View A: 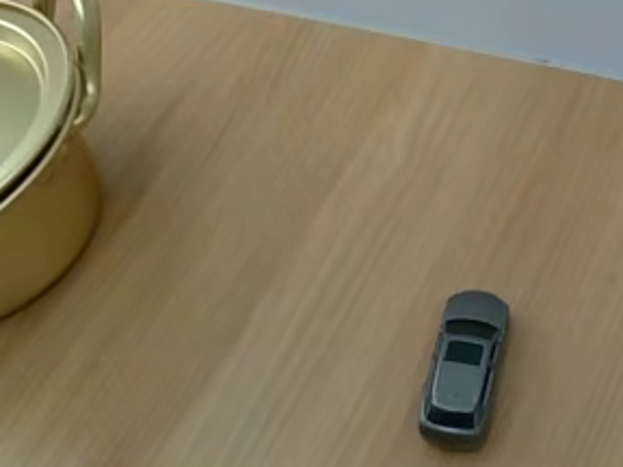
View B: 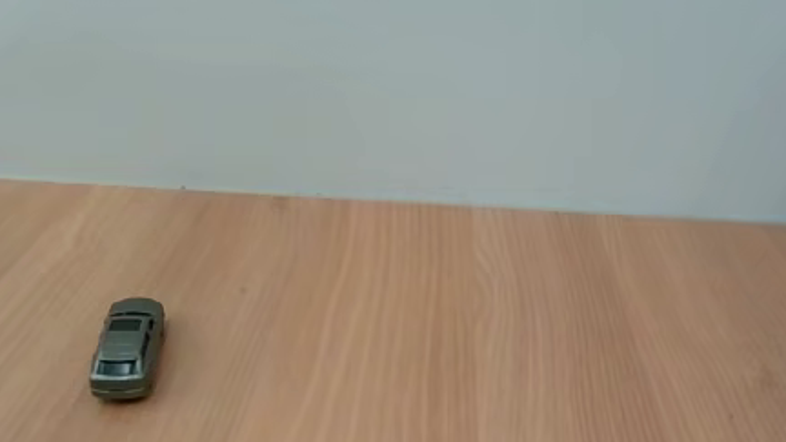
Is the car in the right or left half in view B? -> left
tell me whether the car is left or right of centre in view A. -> right
